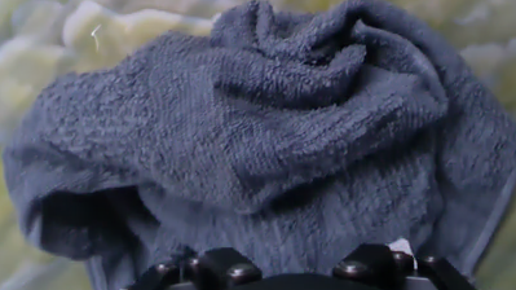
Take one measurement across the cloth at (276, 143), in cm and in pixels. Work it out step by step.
True size: about 27.3 cm
Endpoints: (4, 167), (513, 123)
Size in pixels = sqrt((513 - 4)^2 + (167 - 123)^2) = 511 px
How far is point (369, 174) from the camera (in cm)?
30.8
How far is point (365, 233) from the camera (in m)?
0.31
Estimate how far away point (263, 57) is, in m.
0.27
